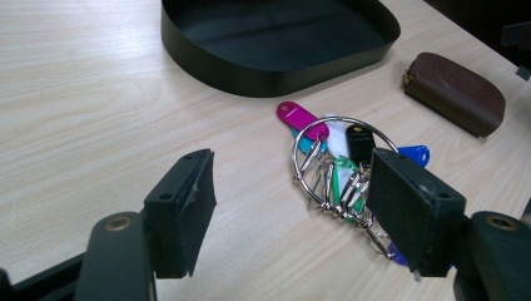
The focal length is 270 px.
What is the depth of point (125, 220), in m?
0.068
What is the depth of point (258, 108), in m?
0.222
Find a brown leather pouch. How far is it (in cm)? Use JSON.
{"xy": [443, 84], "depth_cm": 28.5}
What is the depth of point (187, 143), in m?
0.183
